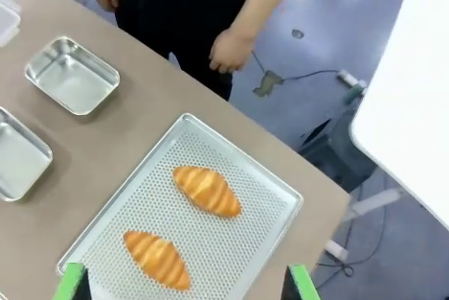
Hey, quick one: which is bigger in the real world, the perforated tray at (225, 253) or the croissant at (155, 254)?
perforated tray
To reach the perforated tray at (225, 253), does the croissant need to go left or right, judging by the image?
right
